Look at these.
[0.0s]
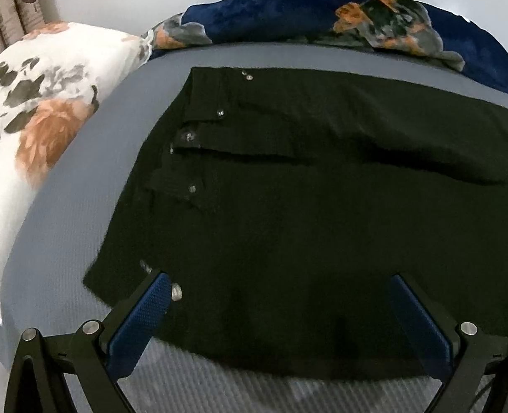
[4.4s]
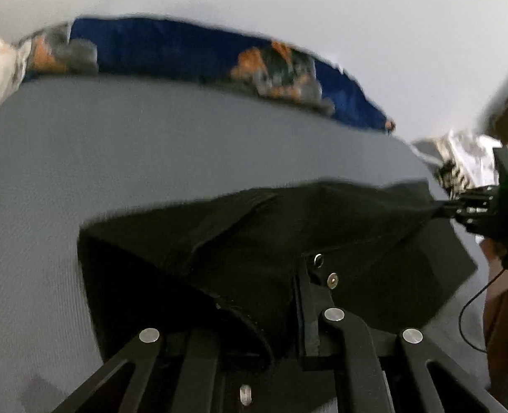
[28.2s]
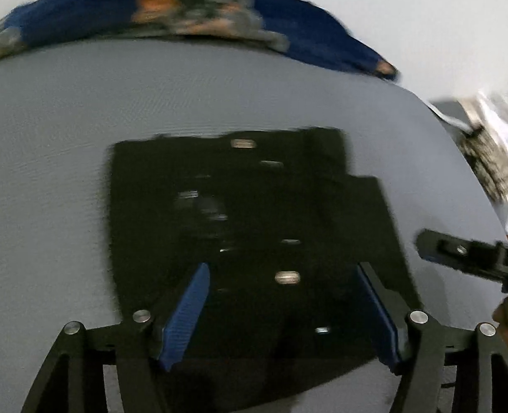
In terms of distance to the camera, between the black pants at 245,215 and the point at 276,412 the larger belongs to the black pants at 245,215.
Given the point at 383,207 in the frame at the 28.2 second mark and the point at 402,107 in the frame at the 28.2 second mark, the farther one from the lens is the point at 402,107 in the frame at the 28.2 second mark.
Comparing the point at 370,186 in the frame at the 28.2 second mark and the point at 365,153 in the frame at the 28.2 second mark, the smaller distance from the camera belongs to the point at 370,186 in the frame at the 28.2 second mark.
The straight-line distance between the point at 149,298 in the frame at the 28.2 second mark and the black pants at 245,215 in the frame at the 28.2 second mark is 0.103 m.
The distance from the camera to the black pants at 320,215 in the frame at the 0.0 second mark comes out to 0.213 m.
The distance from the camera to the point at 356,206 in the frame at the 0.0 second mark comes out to 0.214 m.
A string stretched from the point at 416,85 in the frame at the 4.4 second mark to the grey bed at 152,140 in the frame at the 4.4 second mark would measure 0.907 m.
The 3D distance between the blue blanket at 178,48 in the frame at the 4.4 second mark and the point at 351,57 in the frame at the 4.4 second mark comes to 0.476 m.
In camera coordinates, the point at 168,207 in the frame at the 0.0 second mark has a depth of 0.228 m.
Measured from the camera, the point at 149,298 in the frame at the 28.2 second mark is 0.167 m away.
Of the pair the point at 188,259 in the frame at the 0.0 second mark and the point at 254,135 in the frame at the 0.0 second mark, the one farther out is the point at 254,135 in the frame at the 0.0 second mark.
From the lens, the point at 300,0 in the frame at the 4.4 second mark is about 0.428 m away.
